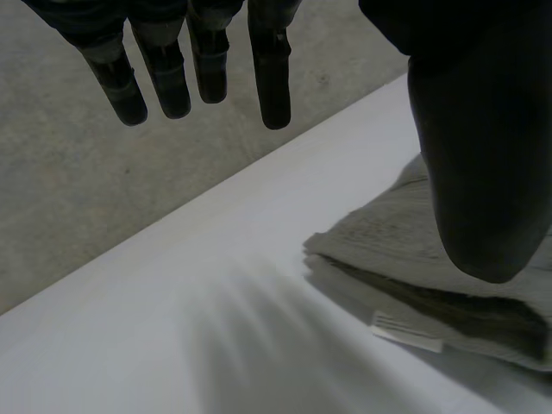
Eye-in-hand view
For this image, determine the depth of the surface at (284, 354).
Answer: roughly 23.6 centimetres
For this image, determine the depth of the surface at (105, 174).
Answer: roughly 55.4 centimetres
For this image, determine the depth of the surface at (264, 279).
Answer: roughly 31.9 centimetres
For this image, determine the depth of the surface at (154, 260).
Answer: roughly 46.1 centimetres
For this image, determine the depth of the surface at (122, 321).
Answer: roughly 36.3 centimetres
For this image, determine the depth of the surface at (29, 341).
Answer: roughly 41.1 centimetres
